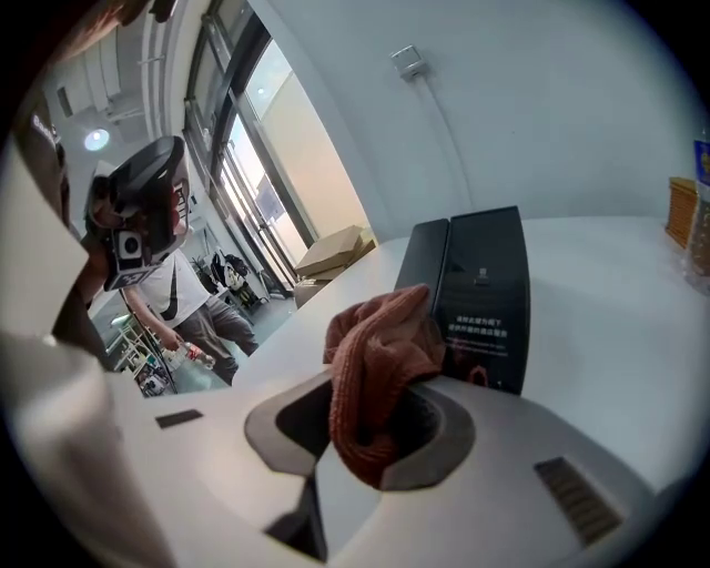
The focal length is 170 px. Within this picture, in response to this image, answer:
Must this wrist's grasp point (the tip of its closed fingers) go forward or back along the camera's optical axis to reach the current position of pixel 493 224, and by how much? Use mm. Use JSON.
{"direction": "forward", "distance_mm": 21}

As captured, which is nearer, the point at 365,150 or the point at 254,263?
the point at 365,150

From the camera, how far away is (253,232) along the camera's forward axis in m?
2.160

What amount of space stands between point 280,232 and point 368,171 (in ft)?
4.980

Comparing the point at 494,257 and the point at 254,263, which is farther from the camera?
the point at 254,263

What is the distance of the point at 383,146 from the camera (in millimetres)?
455

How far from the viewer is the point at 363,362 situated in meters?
0.081

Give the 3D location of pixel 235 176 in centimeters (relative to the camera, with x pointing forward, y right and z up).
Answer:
(155.8, -148.1, 128.9)

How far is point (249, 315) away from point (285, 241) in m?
1.836

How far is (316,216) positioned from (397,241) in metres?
0.978

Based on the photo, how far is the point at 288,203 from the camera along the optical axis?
1309mm

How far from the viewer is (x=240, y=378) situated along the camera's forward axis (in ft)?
0.859

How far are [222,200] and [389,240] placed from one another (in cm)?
303.7

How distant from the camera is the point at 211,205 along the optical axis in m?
2.547

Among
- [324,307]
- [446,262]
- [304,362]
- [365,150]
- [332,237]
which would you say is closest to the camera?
[446,262]

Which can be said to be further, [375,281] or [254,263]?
[254,263]

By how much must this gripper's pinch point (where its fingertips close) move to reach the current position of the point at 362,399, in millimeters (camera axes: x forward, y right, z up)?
(-32, 9, -6)

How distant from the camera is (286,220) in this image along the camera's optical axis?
1515 millimetres

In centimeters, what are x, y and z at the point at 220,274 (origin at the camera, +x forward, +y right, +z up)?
(271.0, -267.3, 16.6)

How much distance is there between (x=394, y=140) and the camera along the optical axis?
0.425m

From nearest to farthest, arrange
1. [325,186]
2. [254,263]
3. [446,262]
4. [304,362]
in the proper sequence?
[446,262], [304,362], [325,186], [254,263]

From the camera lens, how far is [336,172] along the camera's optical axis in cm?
93.8

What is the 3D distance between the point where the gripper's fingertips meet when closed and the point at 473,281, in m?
0.113

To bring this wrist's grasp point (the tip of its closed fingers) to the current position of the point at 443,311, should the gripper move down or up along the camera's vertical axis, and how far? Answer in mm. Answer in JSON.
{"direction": "up", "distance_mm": 31}

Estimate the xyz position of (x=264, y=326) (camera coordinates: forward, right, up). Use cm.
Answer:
(234.0, -143.7, -67.3)

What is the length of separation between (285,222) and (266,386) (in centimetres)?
164.4

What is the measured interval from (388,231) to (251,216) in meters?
2.013
